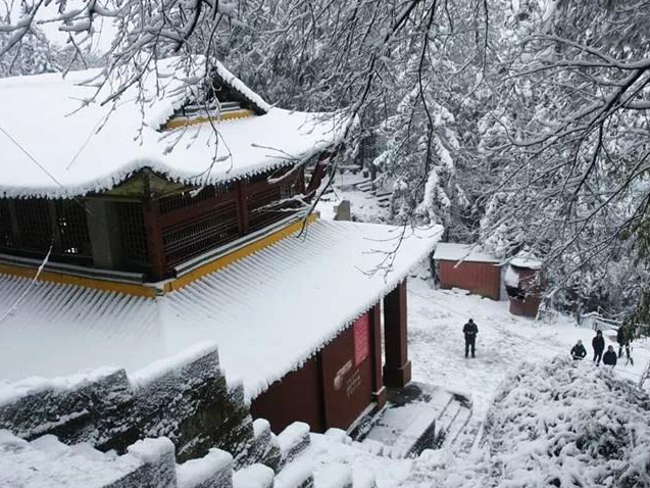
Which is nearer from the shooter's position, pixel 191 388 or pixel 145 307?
pixel 191 388

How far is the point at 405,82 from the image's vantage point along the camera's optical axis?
166 inches

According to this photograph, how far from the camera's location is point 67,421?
10.7 ft

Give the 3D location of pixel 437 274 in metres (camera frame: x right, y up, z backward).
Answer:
(4.72, -1.27, -22.71)

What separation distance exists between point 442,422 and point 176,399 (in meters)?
7.73

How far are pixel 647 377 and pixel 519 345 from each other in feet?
39.6

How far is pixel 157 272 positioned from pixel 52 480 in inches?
187

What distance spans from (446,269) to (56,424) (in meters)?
19.7

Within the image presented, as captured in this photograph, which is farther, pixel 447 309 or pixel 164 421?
pixel 447 309

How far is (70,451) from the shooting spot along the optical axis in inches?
115

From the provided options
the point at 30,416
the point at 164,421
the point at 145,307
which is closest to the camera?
the point at 30,416

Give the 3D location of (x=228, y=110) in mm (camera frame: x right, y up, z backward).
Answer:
(-1685, 2319, -9546)

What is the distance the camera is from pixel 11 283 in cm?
842

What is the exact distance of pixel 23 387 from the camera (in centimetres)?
314

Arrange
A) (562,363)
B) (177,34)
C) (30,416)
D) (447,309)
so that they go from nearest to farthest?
1. (177,34)
2. (30,416)
3. (562,363)
4. (447,309)

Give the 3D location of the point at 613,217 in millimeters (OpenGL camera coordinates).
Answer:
(3539, 319, -6552)

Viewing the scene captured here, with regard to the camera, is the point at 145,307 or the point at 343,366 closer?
the point at 145,307

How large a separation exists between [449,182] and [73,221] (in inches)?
616

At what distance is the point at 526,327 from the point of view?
17882mm

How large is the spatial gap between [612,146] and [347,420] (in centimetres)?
626

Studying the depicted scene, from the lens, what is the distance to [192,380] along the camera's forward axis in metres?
3.81

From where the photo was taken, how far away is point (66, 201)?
7.56m

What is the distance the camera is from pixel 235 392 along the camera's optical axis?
13.8 feet
